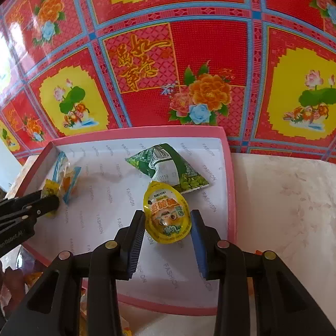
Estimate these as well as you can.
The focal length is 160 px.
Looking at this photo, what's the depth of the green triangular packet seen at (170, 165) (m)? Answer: 0.136 m
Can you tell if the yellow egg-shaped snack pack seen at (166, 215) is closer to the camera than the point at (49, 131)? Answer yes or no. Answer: yes
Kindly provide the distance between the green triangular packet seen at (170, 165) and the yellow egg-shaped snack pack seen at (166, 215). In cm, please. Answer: 4.5 cm
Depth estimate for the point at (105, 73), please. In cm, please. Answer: 13.6 cm
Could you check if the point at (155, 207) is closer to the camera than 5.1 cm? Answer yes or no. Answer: no
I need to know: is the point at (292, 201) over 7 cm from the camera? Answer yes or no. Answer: yes
